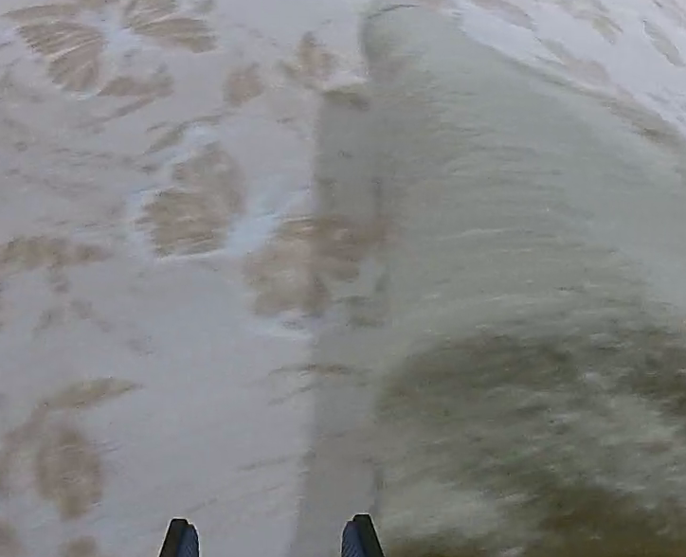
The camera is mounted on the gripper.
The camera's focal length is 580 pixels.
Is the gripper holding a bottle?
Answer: No, it isn't.
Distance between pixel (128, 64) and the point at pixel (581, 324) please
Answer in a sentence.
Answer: They're about 27 centimetres apart.
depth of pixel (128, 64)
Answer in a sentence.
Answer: It's roughly 30 centimetres from the lens.
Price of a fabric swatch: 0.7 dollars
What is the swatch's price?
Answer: 0.7 dollars
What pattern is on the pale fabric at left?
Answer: Brownish floral or leafy shapes
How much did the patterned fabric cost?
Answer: Can't tell from the photo.
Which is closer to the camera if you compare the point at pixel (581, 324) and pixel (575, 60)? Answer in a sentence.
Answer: The point at pixel (581, 324) is closest.
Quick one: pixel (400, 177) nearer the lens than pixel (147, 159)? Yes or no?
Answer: Yes.
